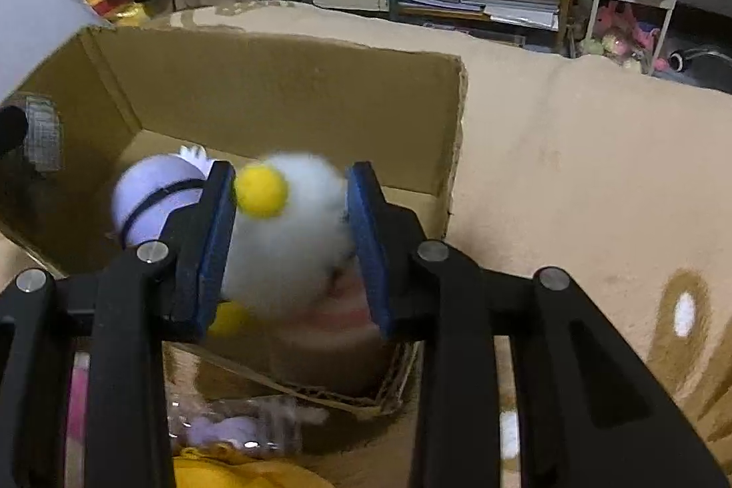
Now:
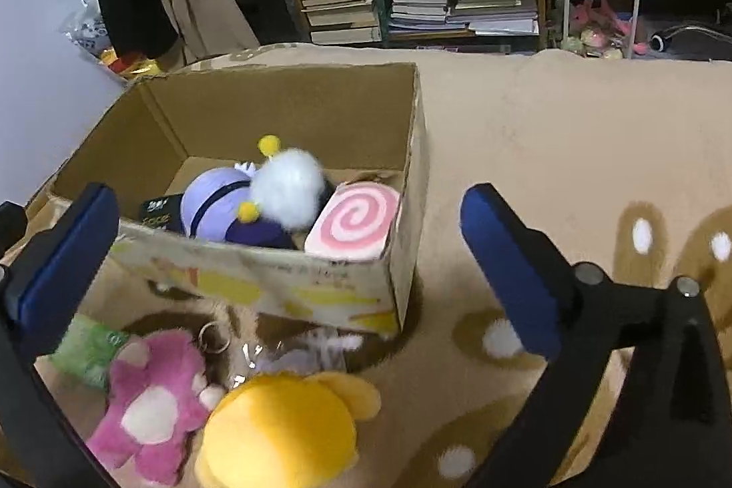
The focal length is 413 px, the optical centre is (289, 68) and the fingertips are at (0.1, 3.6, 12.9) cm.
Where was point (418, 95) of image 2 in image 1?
[465, 102]
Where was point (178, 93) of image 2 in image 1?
[132, 51]
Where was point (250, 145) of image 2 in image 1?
[225, 127]
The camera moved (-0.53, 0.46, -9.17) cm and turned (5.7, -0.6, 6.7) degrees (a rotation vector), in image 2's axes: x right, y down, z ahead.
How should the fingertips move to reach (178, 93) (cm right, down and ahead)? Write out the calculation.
Match in image 1: (132, 51)
Lens distortion: too large to triangulate
Depth by eye ≈ 35.5 cm
Right of the camera ≈ -9.8 cm
Down from the camera ≈ 2.2 cm
Offset = (right, down, depth) − fingertips = (-9.8, 2.2, 35.5) − (0.1, 3.6, 12.9) = (-9.9, -1.4, 22.6) cm
If I closed now, would that point be between the fingertips? no
